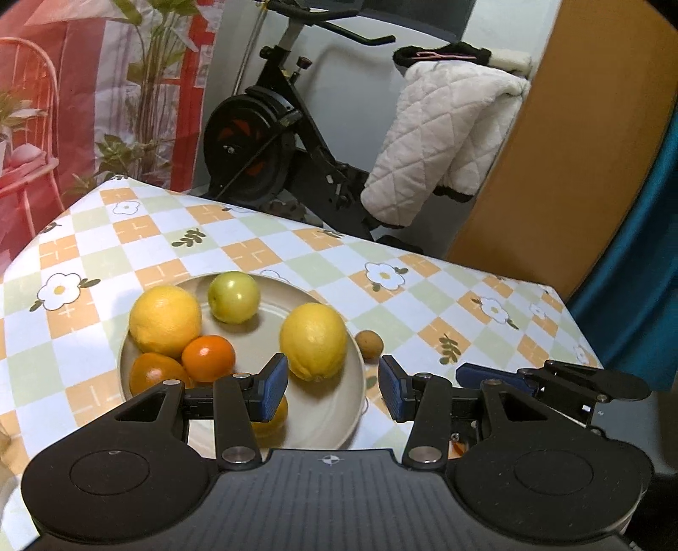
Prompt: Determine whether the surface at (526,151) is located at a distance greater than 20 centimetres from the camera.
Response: Yes.

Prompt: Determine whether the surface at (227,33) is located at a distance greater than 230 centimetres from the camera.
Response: No.

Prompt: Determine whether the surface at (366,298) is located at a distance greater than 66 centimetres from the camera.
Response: No.

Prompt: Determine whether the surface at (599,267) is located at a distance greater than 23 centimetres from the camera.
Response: Yes.

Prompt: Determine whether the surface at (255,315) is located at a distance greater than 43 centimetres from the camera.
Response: No.

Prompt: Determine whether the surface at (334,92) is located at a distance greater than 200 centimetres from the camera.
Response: No.

